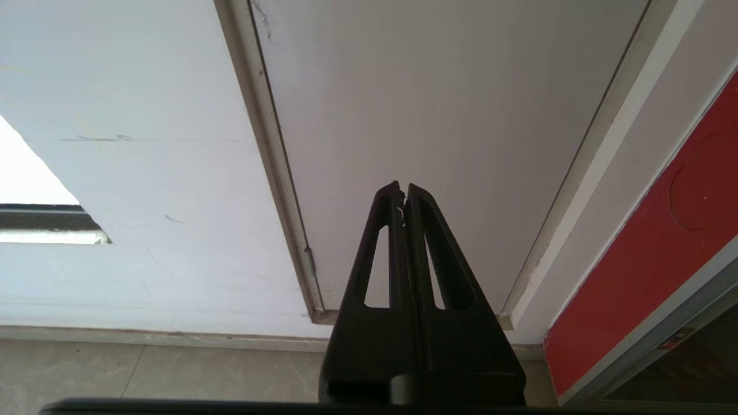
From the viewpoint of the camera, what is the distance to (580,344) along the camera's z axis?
2.760ft

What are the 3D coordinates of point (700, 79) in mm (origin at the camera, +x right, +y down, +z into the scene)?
(441, -174, 498)

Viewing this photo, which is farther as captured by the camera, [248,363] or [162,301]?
[248,363]

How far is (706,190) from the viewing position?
1.713 feet

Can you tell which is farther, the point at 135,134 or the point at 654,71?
the point at 135,134

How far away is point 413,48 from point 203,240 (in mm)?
590

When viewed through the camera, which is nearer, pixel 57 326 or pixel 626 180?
pixel 626 180

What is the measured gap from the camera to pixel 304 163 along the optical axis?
68.1cm

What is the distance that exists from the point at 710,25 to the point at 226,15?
1.969 ft

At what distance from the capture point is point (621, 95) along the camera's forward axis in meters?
0.56

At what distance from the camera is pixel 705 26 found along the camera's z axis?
1.483 ft

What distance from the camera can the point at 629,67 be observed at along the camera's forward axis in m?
0.53

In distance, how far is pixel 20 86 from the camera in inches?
22.35

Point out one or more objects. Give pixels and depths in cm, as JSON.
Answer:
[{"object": "plain white panel", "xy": [432, 116], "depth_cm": 59.7}, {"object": "pale tiled floor", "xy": [145, 369], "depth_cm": 116.9}]

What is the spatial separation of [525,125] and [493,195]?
0.518 feet

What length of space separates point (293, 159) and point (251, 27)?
22.9 centimetres

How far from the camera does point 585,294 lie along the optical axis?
0.82 metres

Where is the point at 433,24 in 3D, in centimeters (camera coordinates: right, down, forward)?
(8.4, -24.7, 49.6)
